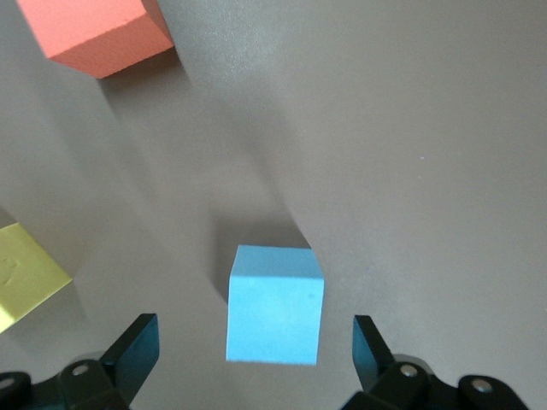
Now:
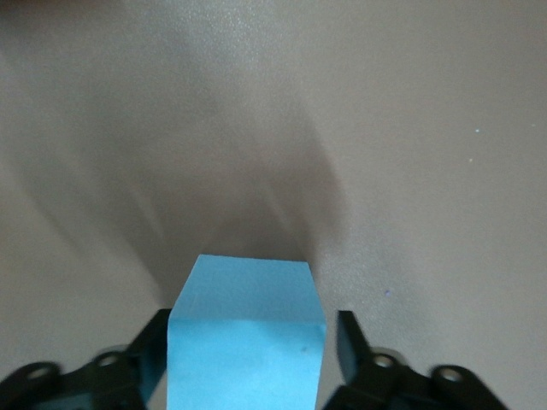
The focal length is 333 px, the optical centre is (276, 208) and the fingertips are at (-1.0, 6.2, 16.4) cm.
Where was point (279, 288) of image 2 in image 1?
[294, 263]
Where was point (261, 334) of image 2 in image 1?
[285, 287]
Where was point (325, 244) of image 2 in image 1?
[323, 237]
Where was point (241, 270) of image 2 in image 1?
[268, 253]
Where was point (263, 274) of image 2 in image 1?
[283, 255]
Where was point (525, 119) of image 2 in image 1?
[453, 149]
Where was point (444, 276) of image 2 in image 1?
[407, 257]
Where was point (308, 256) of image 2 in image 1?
[312, 245]
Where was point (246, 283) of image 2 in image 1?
[272, 260]
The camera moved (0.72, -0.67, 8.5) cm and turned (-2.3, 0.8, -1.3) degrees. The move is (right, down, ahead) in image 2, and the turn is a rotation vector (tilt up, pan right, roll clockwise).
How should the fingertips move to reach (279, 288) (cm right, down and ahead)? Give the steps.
In image 1: (294, 263)
Lens distortion: small
Without the rotation = (294, 263) rotated by (2.3, -0.8, 1.3) degrees = (288, 250)
Shift in y = 250 - 288 = -38 px
Pixels from centre = 250 - 208 = 42 px
Depth = (focal length · move down - pixels from centre · move ahead) / shift = (333 · (-0.67) - 42 · 8.5) / (-38) = (-223.11 - 357) / (-38) = -580.11 / (-38) = 15.3 cm
Right of the camera = (x - centre x) · depth / focal length = (279 - 276) · 15.3 / 333 = 0.1 cm
Down from the camera = (y - centre y) · depth / focal length = (288 - 208) · 15.3 / 333 = 3.7 cm
Offset = (right, down, depth) - fingertips = (0.1, 3.7, 15.3) - (-1.0, 6.2, 16.4) = (1.1, -2.5, -1.1) cm
Between the fingers? no
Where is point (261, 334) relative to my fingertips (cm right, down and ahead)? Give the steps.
In image 1: (285, 287)
Lens distortion: small
Without the rotation = (285, 287) rotated by (2.3, -0.8, 1.3) degrees = (279, 273)
Shift in y = 273 - 334 = -61 px
Pixels from centre = 273 - 208 = 65 px
Depth = (focal length · move down - pixels from centre · move ahead) / shift = (333 · (-0.67) - 65 · 8.5) / (-61) = (-223.11 - 552.5) / (-61) = -775.61 / (-61) = 12.7 cm
Right of the camera = (x - centre x) · depth / focal length = (261 - 276) · 12.7 / 333 = -0.6 cm
Down from the camera = (y - centre y) · depth / focal length = (334 - 208) · 12.7 / 333 = 4.8 cm
Offset = (right, down, depth) - fingertips = (-0.6, 4.8, 12.7) - (-1.0, 6.2, 16.4) = (0.4, -1.4, -3.7) cm
Between the fingers? maybe
